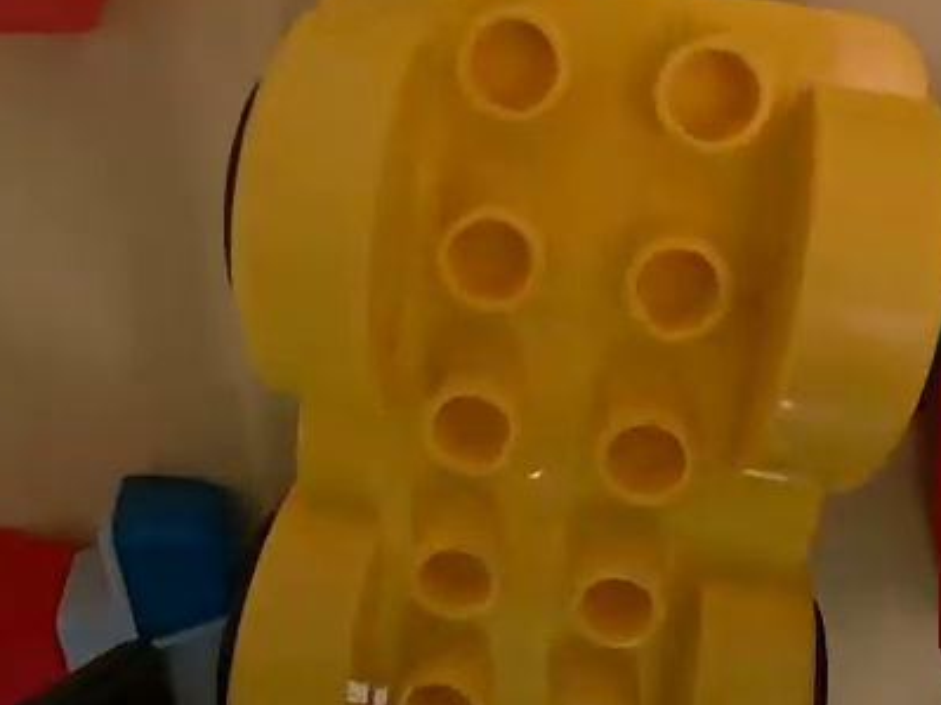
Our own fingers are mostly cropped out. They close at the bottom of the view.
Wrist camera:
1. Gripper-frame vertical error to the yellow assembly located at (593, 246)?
Up: 4.6 centimeters
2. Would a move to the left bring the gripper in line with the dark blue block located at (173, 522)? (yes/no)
Yes
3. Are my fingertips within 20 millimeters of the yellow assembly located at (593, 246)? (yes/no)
No
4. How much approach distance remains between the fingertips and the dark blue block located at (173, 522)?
Roughly 1.8 centimeters
